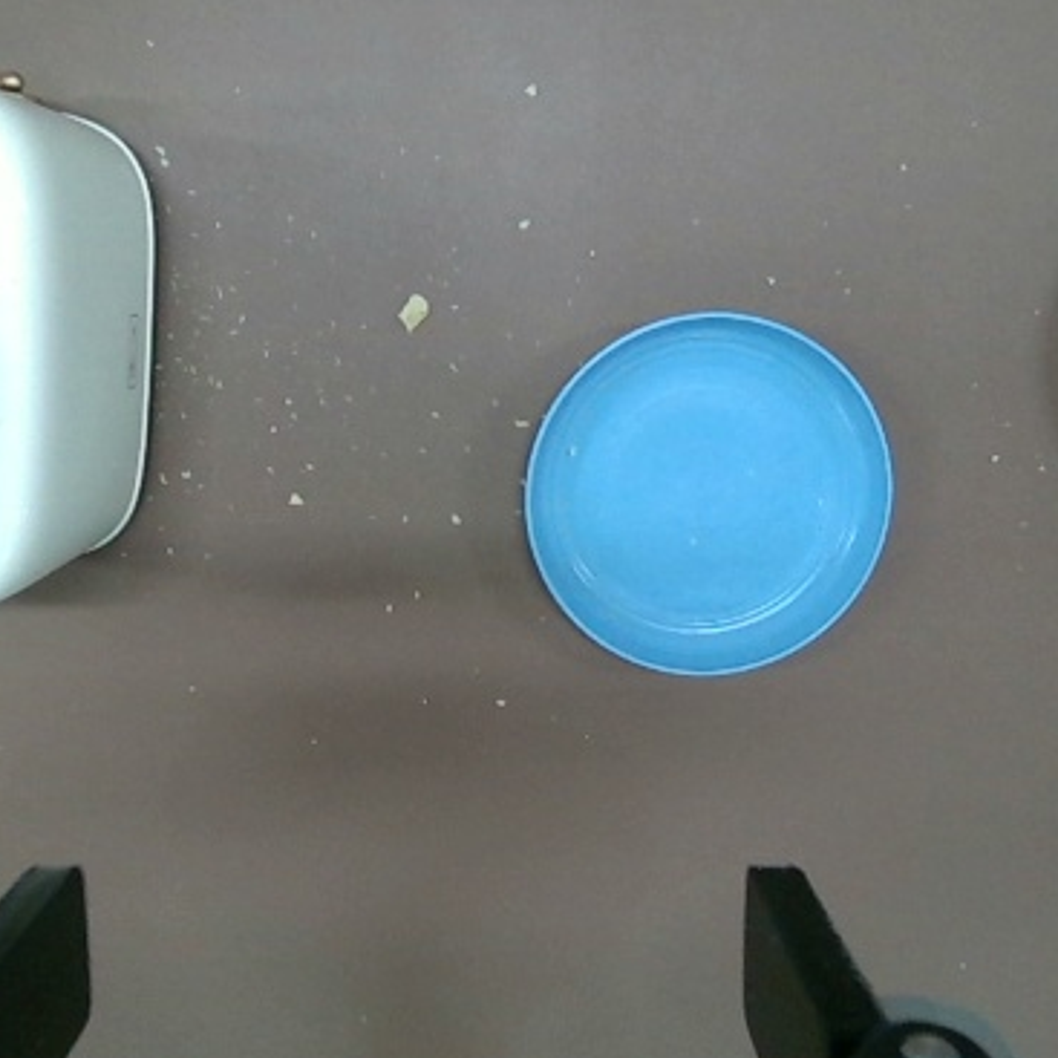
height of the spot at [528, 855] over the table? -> 0mm
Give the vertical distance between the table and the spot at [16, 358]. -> 164mm
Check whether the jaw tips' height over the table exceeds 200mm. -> Yep
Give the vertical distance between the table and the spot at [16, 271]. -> 164mm
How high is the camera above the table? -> 612mm
